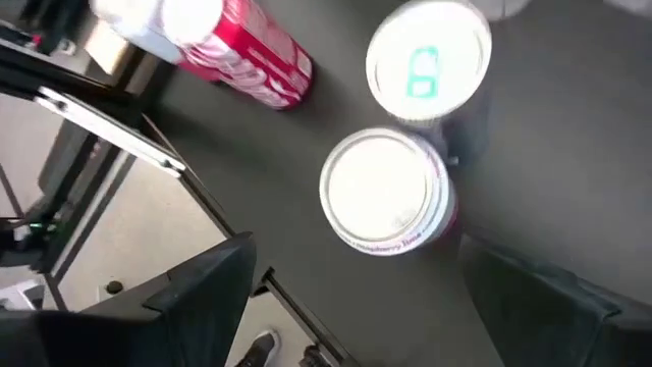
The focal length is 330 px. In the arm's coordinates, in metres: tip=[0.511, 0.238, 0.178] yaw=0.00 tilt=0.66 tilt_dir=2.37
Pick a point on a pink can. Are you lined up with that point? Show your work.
Pink can: at (385, 191)
Where the gripper would land if lowered vertically: (405, 233)
Offset right in the image ~ -0.009 m
Offset up in the image ~ 0.020 m
Image right, in the arm's axes = (cos(yaw), sin(yaw)) = (cos(0.00), sin(0.00)) = (1.000, 0.000)
Image up, in the arm's axes = (-sin(yaw), cos(yaw)) = (0.000, 1.000)
Move = offset right * image right + offset up * image up = -0.009 * (1.000, 0.000) + 0.020 * (0.000, 1.000) = (-0.009, 0.020) m
New position = tip + move = (0.511, 0.238) + (-0.009, 0.020) = (0.502, 0.258) m
Distance to move = sqrt((-0.009)**2 + 0.020**2) = 0.022 m
Lined up (within 0.02 m)? 0.022 >= 0.02, so no
